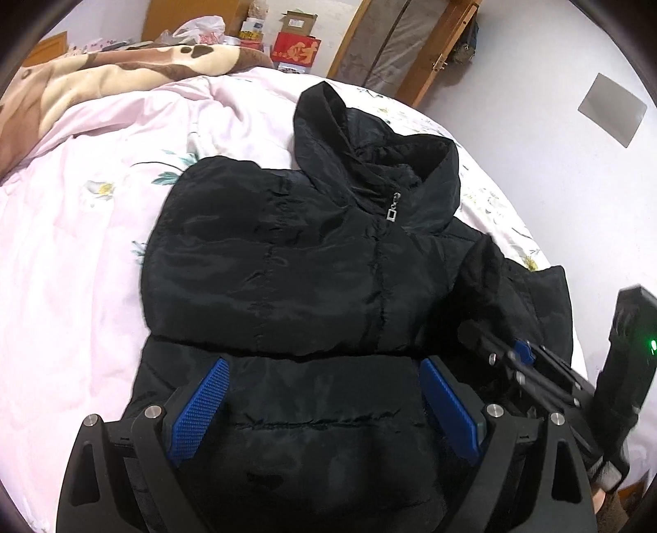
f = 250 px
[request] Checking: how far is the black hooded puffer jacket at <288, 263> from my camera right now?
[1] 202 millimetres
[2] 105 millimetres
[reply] 1
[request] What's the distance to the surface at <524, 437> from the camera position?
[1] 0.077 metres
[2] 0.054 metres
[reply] 2
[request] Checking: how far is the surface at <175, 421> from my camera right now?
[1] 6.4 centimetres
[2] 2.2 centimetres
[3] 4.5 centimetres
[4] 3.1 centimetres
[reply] 1
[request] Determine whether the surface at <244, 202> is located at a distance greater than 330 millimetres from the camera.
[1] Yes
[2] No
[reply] 2
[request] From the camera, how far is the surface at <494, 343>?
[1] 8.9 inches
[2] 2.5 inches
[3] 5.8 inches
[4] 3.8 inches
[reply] 3
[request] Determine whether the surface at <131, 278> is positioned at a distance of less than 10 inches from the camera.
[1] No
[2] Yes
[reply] 2
